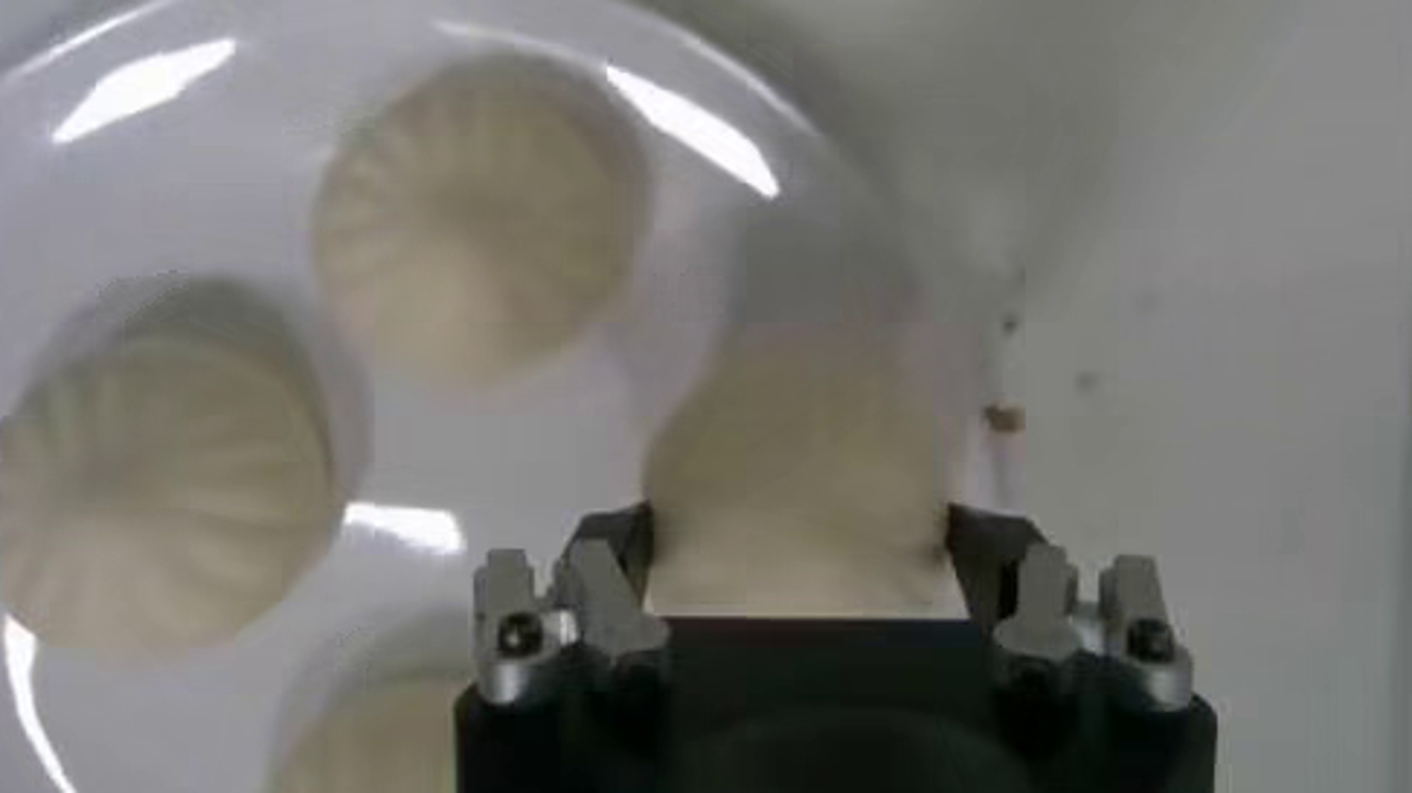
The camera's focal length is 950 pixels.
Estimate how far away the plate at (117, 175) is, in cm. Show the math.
Physical span ≈ 20.0 cm
Opposite edges: (144, 3), (434, 662)
Apparent span = √((434 - 144)² + (662 - 3)²) = 720 px
Distance from the camera = focal length · physical span / apparent span = 950 · 20.0 / 720 = 26.4 cm
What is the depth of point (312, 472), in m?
0.265
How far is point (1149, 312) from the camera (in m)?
0.327
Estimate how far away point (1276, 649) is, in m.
0.334
